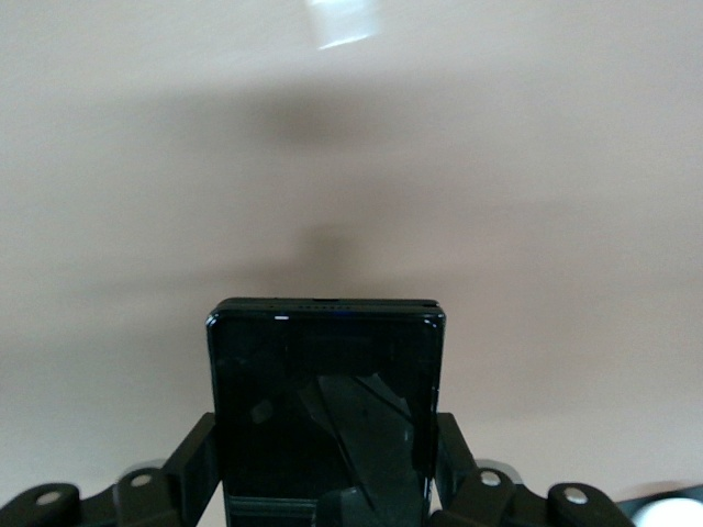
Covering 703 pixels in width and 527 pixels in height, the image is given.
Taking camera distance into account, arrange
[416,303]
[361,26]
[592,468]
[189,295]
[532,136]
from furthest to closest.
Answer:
[592,468]
[189,295]
[532,136]
[361,26]
[416,303]

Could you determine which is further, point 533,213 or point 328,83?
point 533,213

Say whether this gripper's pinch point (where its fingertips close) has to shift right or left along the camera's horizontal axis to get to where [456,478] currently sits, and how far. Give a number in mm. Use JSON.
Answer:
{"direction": "right", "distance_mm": 38}

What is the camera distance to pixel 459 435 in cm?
13.6

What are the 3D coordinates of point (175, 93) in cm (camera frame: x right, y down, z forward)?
(-8.3, -8.1, 19.6)

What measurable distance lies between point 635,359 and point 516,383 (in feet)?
0.281

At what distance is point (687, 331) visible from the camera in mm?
289

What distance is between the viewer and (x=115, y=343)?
254 millimetres

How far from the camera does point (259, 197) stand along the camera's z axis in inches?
8.73

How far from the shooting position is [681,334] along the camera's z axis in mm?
290

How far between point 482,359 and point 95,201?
24.7cm

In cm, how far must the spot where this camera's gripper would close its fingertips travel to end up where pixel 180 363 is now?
14.0

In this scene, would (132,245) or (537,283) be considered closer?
(132,245)

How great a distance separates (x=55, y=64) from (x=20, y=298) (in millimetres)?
130

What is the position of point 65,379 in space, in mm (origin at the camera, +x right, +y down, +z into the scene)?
(-180, 69, 262)

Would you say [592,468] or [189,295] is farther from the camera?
[592,468]

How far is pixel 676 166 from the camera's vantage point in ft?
0.767

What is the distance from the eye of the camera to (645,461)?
34.8cm

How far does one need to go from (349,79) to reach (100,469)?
12.15 inches

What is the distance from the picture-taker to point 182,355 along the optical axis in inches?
10.29

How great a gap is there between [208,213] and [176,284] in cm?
4.8

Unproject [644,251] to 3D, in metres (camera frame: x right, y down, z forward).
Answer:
(0.177, -0.010, 0.258)

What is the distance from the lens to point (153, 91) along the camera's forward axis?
0.639 feet

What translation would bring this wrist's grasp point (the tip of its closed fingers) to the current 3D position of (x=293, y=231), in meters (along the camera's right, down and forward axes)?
(-0.023, -0.082, 0.068)

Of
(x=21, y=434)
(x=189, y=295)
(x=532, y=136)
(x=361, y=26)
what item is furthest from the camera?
(x=21, y=434)

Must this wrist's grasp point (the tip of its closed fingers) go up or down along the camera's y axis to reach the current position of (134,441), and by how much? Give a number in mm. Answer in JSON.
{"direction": "down", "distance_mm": 57}

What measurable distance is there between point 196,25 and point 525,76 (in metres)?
0.155
